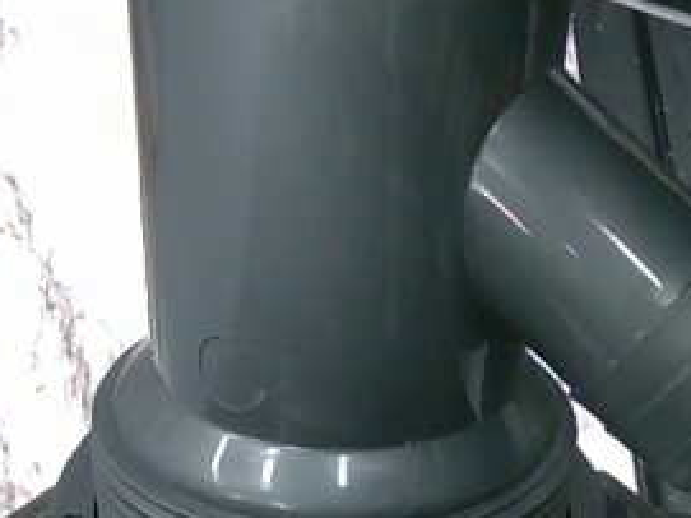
How far off is point (x=455, y=384) from whoever took this picture? [mm]
98 millimetres
How far off is point (x=421, y=384) from whoever took this picture? [mm]
96 millimetres
How far off is point (x=603, y=292) from whoever took this picture? [mm]
87 millimetres
How far off is point (x=475, y=440) from whoever took this picture? [mm]
100 millimetres
